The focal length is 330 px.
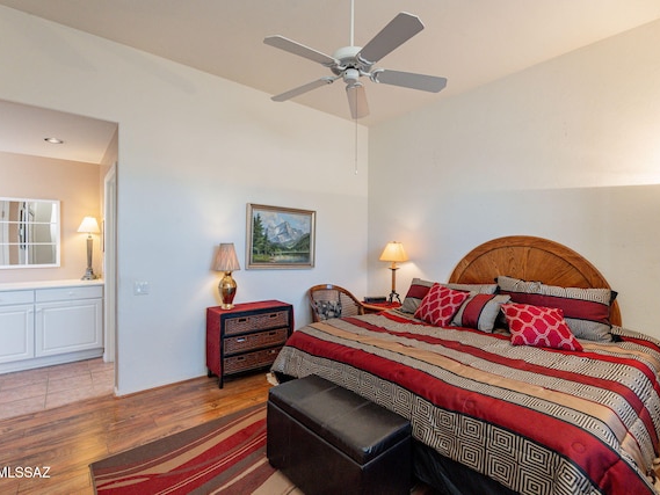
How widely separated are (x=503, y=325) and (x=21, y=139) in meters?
4.95

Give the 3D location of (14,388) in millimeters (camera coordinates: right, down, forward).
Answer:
(-2920, 1308, 2960)

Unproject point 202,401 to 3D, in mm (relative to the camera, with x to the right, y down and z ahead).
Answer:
(-1099, 1326, 2801)

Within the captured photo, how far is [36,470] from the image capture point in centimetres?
192

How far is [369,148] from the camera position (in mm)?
4695

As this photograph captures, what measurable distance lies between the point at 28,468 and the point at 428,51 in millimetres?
4118

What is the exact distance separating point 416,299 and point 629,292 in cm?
165

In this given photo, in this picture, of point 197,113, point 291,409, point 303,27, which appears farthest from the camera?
point 197,113

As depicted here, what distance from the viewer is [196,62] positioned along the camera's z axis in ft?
9.96

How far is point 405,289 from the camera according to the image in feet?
14.0

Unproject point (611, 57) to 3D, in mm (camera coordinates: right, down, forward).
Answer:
(2265, -1532, 2726)

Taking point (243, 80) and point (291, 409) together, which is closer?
point (291, 409)

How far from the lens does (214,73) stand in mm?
3251

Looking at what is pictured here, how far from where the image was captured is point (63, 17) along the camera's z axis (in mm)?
2408

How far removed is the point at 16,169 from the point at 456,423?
5155 millimetres

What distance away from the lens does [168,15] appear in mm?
2396

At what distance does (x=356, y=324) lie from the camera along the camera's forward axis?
2864mm

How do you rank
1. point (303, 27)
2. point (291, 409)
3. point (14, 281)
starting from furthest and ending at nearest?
point (14, 281)
point (303, 27)
point (291, 409)

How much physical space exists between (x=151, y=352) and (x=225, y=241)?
4.08 feet

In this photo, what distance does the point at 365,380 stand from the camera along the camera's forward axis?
6.53 feet

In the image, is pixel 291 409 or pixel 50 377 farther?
pixel 50 377

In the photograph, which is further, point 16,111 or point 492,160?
point 492,160

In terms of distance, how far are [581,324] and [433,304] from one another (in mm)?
1070
